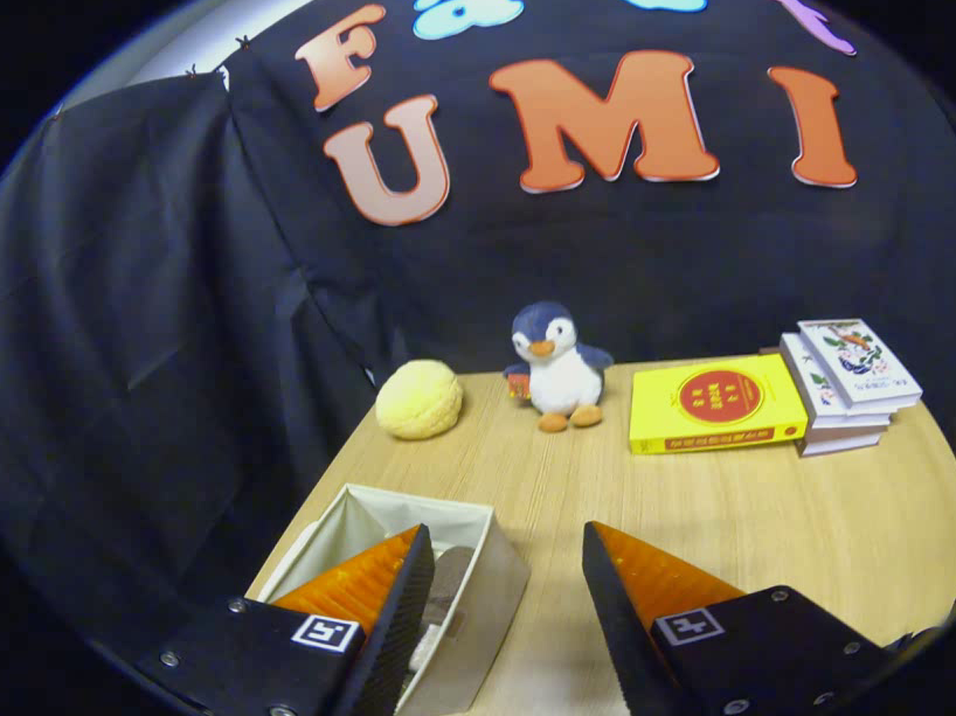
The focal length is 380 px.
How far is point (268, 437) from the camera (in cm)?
89.4
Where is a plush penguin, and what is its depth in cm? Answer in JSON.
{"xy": [560, 368], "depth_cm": 59.4}
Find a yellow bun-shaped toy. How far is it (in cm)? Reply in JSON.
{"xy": [420, 397], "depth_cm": 63.4}
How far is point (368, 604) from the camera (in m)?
0.085
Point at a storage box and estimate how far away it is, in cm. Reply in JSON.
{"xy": [368, 514], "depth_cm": 42.2}
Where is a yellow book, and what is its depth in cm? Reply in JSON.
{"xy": [721, 403], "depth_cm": 50.0}
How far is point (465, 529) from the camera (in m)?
0.360
